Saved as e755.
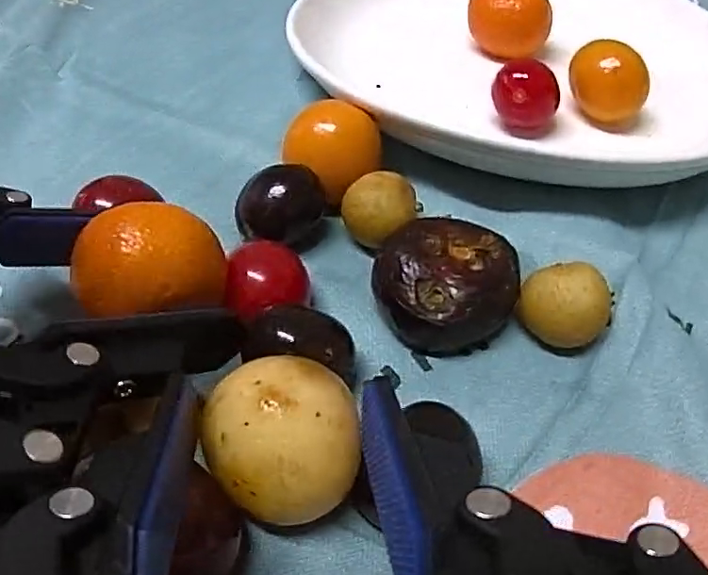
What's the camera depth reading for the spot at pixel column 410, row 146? 239 mm.
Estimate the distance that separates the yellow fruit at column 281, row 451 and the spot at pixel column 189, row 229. Somewhere around 68 mm.
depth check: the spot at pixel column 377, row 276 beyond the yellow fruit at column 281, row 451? Yep
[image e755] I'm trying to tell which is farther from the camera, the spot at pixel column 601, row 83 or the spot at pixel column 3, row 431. It's the spot at pixel column 601, row 83.
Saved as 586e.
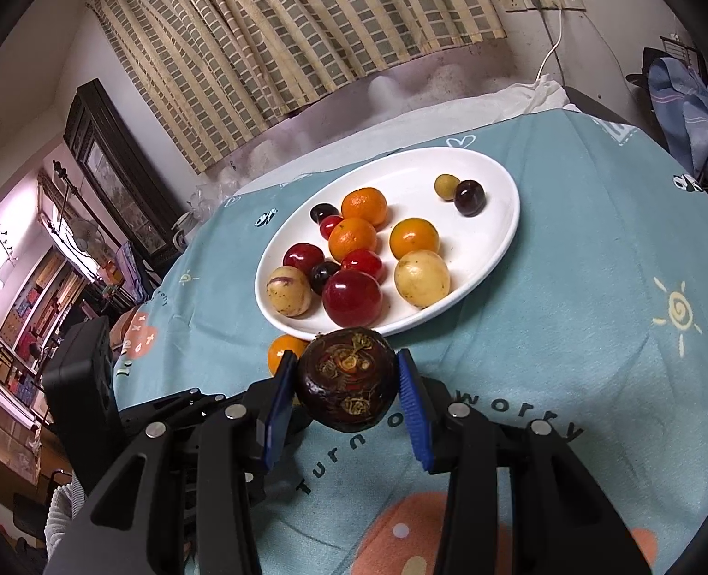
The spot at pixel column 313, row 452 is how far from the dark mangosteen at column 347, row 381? Somewhere around 93 mm.
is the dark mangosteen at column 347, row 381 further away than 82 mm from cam Yep
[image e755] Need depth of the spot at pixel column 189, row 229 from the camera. Looks like 148 mm.
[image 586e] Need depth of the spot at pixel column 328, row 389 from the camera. About 102 mm.
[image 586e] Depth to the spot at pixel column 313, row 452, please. 159 mm or so.
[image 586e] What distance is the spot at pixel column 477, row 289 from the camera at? Estimated at 183 mm.
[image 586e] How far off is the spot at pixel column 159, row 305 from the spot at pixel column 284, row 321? About 408 mm, straight-line.
